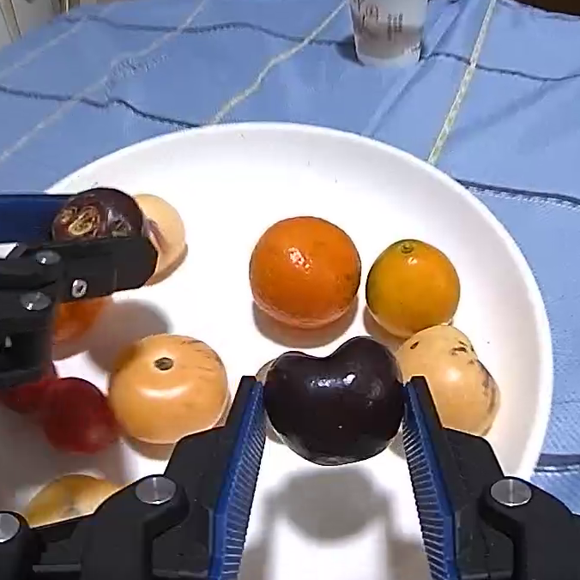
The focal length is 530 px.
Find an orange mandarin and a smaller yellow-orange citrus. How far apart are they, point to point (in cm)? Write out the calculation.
Orange mandarin: pixel (304, 273), depth ≈ 20.1 cm
Smaller yellow-orange citrus: pixel (411, 288), depth ≈ 19.5 cm
Difference in the image plane ≈ 4.0 cm
Depth difference = 20.1 - 19.5 = 0.6 cm
Straight-line distance = sqrt(difference in the image plane^2 + depth difference^2) = sqrt(4.0^2 + 0.6^2) = 4.0 cm
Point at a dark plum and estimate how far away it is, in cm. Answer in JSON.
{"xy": [334, 400], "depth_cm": 11.3}
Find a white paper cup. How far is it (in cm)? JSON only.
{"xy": [388, 9], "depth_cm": 37.2}
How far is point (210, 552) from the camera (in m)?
0.067
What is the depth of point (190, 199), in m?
0.273
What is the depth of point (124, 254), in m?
0.163
